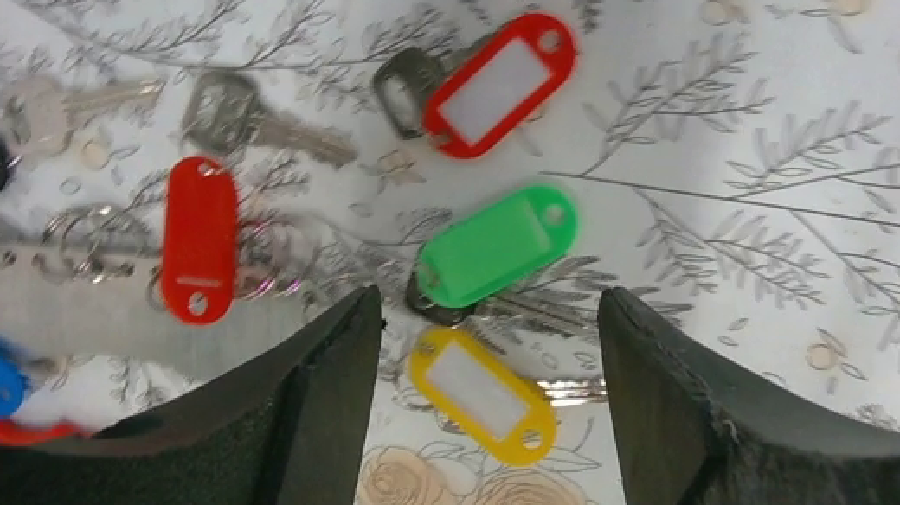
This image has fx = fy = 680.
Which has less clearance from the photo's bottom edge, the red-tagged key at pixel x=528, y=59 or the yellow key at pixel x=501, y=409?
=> The yellow key.
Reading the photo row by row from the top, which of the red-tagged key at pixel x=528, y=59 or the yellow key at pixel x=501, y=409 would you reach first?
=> The red-tagged key.
